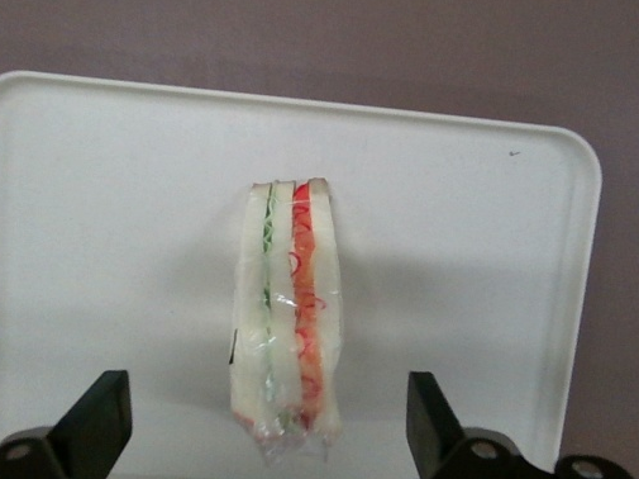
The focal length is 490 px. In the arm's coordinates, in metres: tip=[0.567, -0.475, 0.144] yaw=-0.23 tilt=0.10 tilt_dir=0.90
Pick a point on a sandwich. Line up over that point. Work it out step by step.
Sandwich: at (285, 321)
Going straight down, the gripper lands at: (277, 322)
Error right in the picture ~ 0.003 m
Error up in the picture ~ 0.000 m
Picture right, in the arm's axes = (cos(yaw), sin(yaw)) = (cos(-0.23), sin(-0.23)) = (0.974, -0.228)
Picture up, in the arm's axes = (-sin(yaw), cos(yaw)) = (0.228, 0.974)
Move = error right * picture right + error up * picture up = 0.003 * (0.974, -0.228) + 0.000 * (0.228, 0.974) = (0.003, -0.001) m
Goal = tip + move = (0.567, -0.475) + (0.003, -0.001) = (0.570, -0.476) m
Length of the move = sqrt(0.003**2 + (-0.001)**2) = 0.003 m
Lined up to begin with (within 0.02 m)? 0.003 < 0.02, so yes
